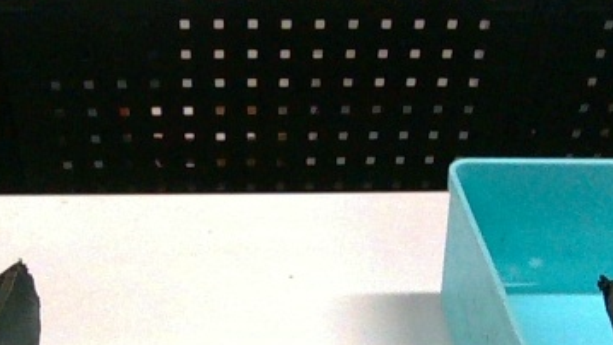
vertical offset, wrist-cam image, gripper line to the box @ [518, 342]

151 mm down

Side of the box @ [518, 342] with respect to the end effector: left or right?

right

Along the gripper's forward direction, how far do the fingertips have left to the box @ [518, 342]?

129 mm

